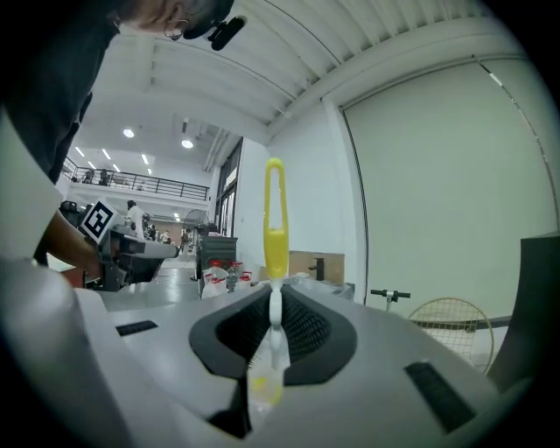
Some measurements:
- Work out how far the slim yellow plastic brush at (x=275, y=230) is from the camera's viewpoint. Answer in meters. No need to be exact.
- Estimated at 0.10 m.
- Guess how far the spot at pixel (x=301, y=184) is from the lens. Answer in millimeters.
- Estimated at 1367 mm.
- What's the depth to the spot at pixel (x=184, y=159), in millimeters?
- Estimated at 5746 mm.
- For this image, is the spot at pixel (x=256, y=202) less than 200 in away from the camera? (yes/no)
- Yes
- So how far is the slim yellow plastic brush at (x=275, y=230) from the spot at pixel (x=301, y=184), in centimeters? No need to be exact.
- My estimate is 136 cm.
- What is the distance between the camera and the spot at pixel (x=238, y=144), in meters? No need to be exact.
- Approximately 4.67 m.
